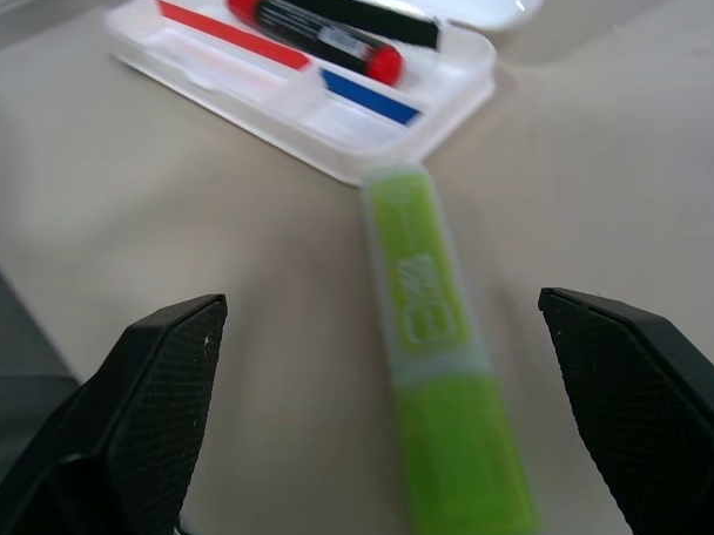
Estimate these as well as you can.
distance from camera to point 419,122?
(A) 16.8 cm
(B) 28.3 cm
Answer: (A) 16.8 cm
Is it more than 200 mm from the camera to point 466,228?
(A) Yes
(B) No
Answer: (B) No
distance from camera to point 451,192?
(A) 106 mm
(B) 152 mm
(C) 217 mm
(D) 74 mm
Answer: (B) 152 mm
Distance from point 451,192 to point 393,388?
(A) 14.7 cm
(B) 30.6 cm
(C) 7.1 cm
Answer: (C) 7.1 cm
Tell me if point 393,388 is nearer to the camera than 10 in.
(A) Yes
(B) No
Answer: (A) Yes
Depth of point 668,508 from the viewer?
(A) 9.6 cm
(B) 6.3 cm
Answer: (B) 6.3 cm
